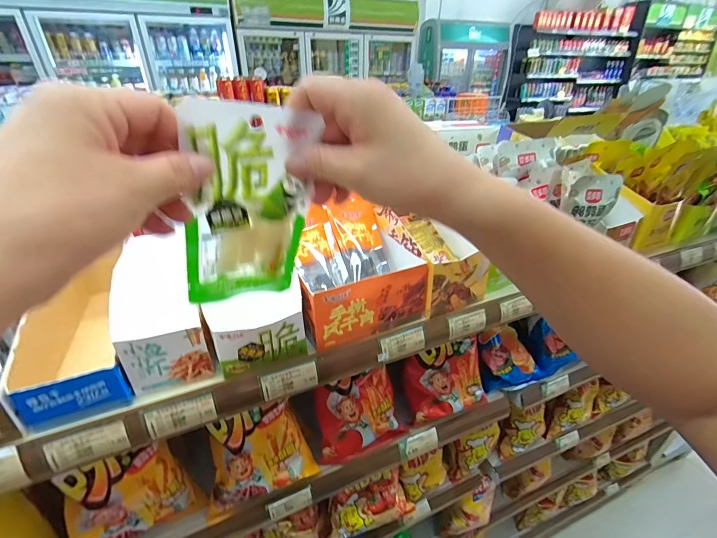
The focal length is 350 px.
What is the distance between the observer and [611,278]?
0.210 meters

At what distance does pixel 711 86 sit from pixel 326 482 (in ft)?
4.506

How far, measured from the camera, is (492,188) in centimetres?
19.8

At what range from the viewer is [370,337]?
1.320 feet

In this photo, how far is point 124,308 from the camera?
12.48 inches

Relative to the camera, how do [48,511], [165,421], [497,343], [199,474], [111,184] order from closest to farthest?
[111,184], [165,421], [48,511], [199,474], [497,343]

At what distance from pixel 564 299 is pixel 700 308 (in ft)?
0.259

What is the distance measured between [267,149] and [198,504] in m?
0.469

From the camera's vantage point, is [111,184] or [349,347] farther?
[349,347]

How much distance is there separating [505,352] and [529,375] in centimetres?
6.2

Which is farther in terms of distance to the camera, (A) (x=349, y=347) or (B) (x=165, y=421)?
(A) (x=349, y=347)

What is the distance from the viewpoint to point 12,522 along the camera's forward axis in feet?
1.189

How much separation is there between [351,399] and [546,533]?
111.5 cm

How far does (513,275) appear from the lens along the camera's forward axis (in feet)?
0.778

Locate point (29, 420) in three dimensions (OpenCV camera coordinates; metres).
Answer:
(-0.276, 0.127, 0.292)

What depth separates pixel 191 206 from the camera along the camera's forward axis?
0.218 meters

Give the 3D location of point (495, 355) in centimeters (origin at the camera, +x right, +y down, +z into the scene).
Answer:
(24.4, 15.4, 61.6)

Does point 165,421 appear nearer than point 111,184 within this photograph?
No

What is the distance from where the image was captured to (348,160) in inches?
8.13

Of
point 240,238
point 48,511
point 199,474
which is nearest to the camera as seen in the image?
point 240,238

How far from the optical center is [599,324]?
0.220 m

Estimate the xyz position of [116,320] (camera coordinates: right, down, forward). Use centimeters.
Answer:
(-21.6, 4.6, 31.0)

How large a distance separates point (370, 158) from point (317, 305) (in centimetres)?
19.0
